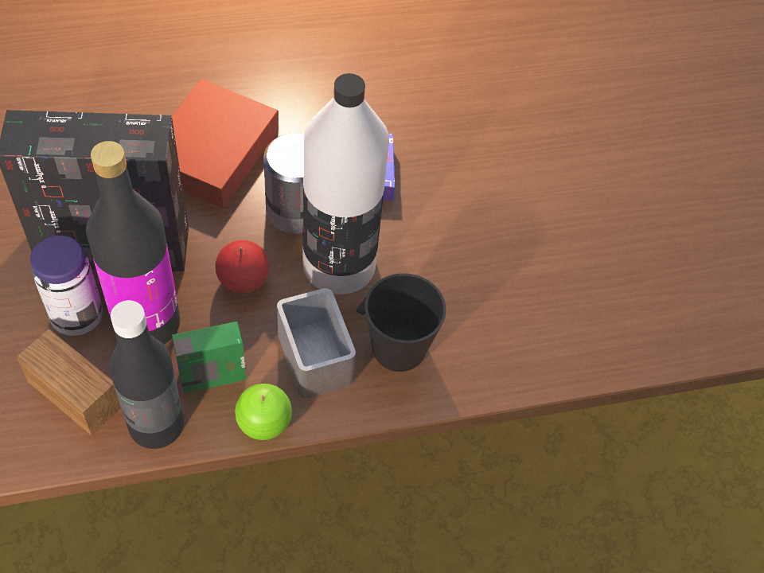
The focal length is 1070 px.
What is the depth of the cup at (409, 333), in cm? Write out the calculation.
Actual size ≈ 10.6 cm
Opposite edges: (399, 274), (416, 366)
Size in the image = √((416 - 399)² + (366 - 274)²) = 94 px
Distance from the camera = focal length · actual size / size in the image = 1070 · 10.6 / 94 = 120.7 cm
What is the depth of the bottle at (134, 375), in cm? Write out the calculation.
Actual size ≈ 5.7 cm
Opposite edges: (113, 381), (171, 367)
Size in the image = √((171 - 113)² + (381 - 367)²) = 60 px
Distance from the camera = focal length · actual size / size in the image = 1070 · 5.7 / 60 = 101.7 cm
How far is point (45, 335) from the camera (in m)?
1.146
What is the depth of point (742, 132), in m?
1.447
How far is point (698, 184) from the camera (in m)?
1.393
